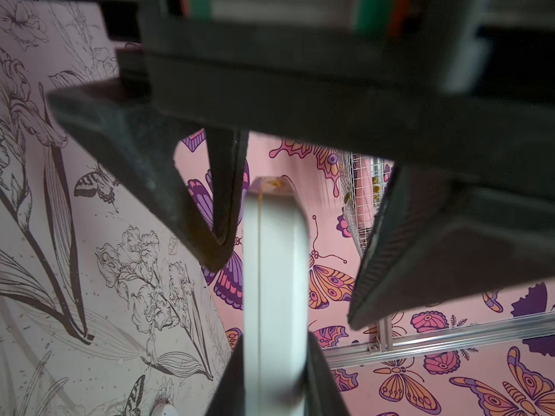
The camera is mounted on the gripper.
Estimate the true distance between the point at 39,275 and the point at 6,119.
13.0 cm
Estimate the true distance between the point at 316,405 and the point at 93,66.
43.8 cm
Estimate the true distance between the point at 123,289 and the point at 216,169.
29.9 cm
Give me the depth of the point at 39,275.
22.6 cm
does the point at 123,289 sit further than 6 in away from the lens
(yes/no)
yes
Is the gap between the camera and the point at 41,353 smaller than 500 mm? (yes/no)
yes
